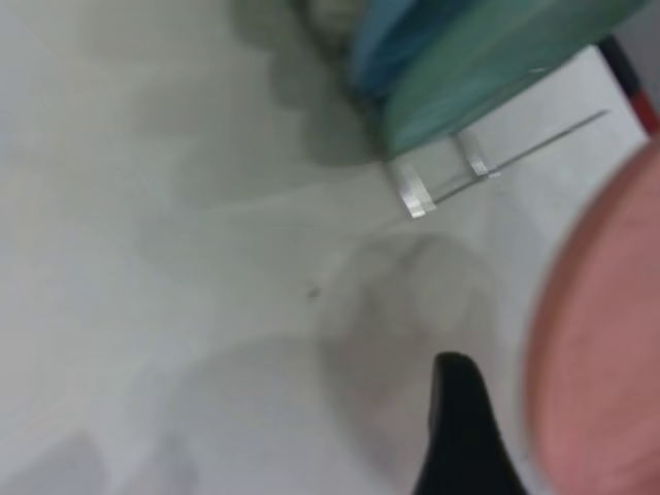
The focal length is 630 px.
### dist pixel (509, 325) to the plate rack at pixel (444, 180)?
103 mm

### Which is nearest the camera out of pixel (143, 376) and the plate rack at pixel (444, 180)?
pixel (143, 376)

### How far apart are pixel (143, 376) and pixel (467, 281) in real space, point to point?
218 mm

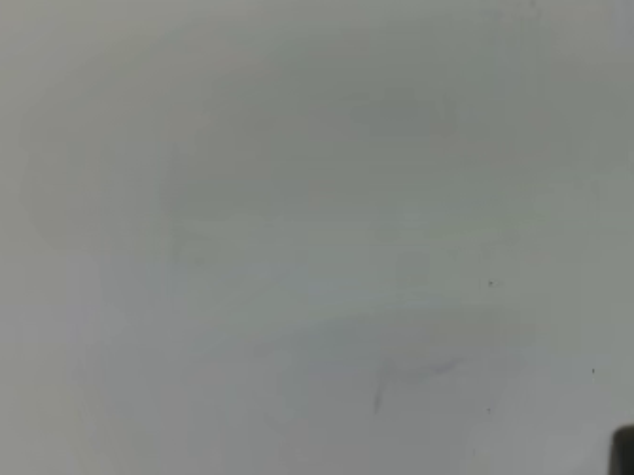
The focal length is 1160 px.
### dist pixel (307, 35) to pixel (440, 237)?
93 mm

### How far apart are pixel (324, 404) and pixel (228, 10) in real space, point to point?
153 mm

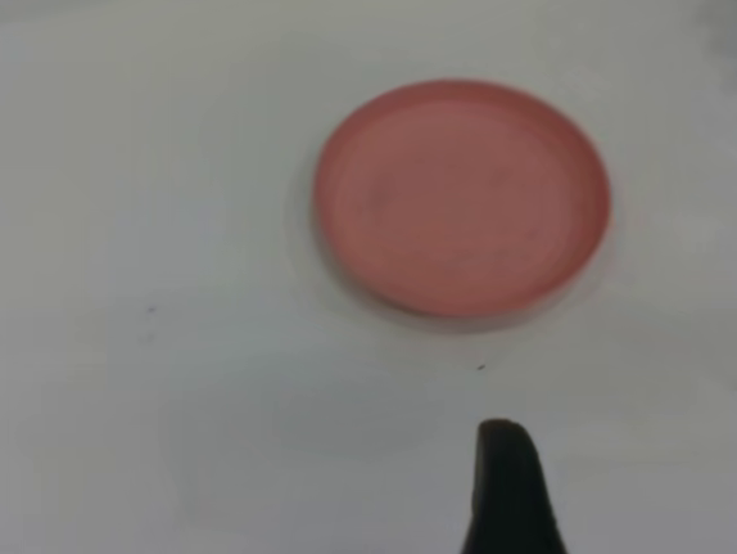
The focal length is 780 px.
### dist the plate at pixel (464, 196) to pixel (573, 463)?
196 mm

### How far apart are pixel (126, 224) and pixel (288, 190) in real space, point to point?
112 mm

